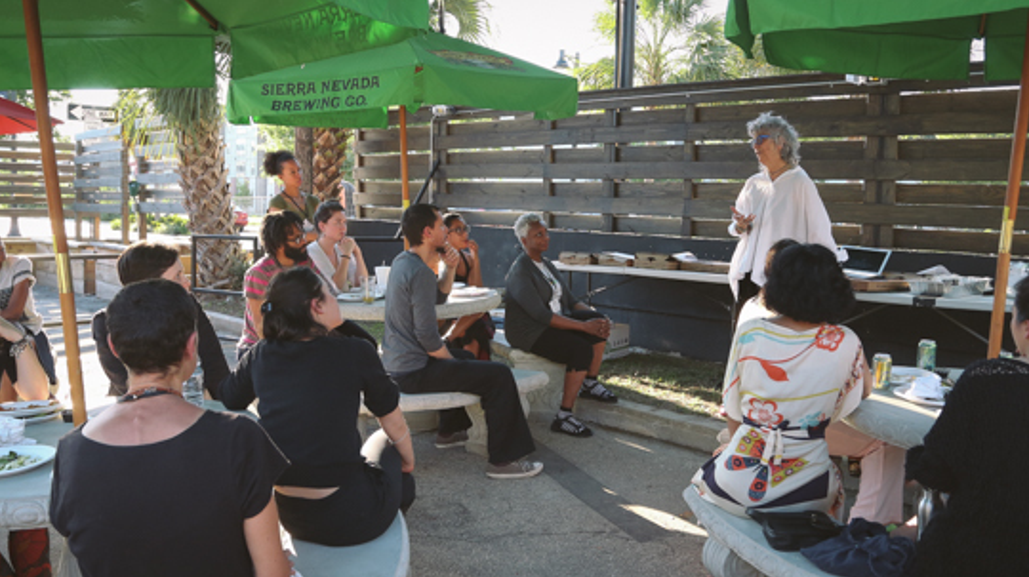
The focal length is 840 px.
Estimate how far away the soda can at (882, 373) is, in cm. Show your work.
Opposite edges: (881, 352), (882, 389)
Physical size ≈ 16.0 cm
Size in pixels = sqrt((882 - 881)^2 + (389 - 352)^2) = 37 px
Distance = focal length * physical size / size in pixels = 840 * 16.0 / 37 = 363.2 cm
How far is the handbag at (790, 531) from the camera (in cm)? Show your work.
Opposite edges: (757, 523), (843, 525)
Physical size ≈ 28.7 cm
Size in pixels = sqrt((843 - 757)^2 + (525 - 523)^2) = 86 px
Distance = focal length * physical size / size in pixels = 840 * 28.7 / 86 = 280.3 cm
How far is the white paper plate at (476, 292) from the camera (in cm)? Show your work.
Opposite edges: (449, 293), (498, 293)
Physical size ≈ 35.3 cm
Size in pixels = 498 - 449 = 49 px
Distance = focal length * physical size / size in pixels = 840 * 35.3 / 49 = 605.1 cm
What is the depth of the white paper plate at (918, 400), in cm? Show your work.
Opposite edges: (892, 391), (944, 399)
Physical size ≈ 20.8 cm
Size in pixels = sqrt((944 - 892)^2 + (399 - 391)^2) = 53 px
Distance = focal length * physical size / size in pixels = 840 * 20.8 / 53 = 329.7 cm
